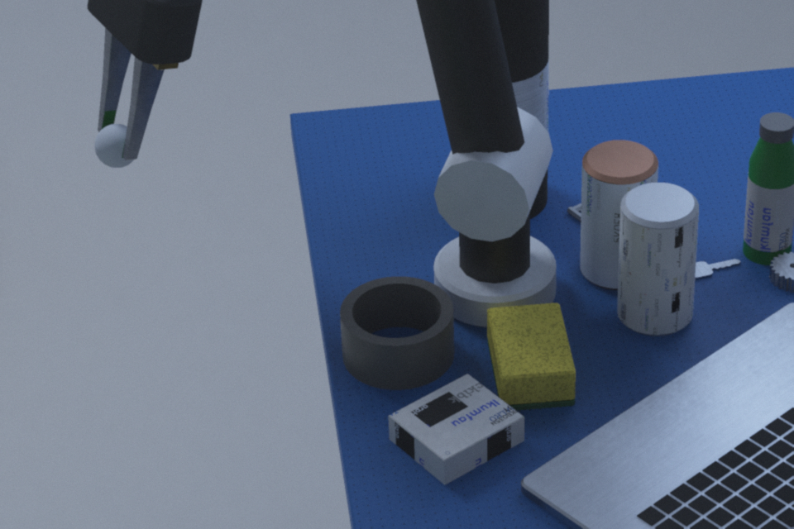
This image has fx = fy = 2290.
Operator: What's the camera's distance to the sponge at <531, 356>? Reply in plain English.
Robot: Roughly 1.91 m.
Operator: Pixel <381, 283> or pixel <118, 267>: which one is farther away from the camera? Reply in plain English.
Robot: Pixel <118, 267> lies farther out.
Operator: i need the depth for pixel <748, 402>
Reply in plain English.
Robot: 1.89 m, roughly.
